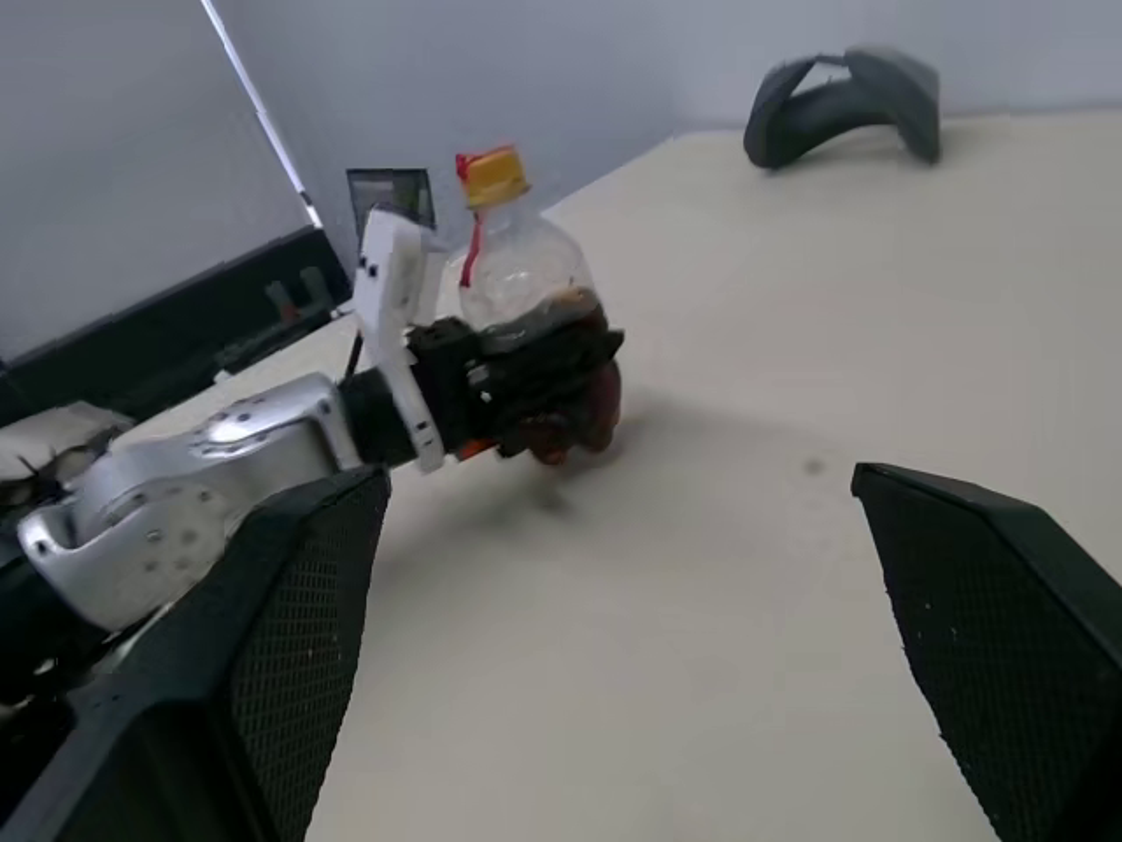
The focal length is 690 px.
Quick check: the yellow cap seen at (493, 176) wider than 0.56 inches? Yep.
How far into the scene is the yellow cap seen at (493, 176), counting from the camera, in inches? 12.7
Camera distance of the bottle seen at (523, 267), in inches? 13.1
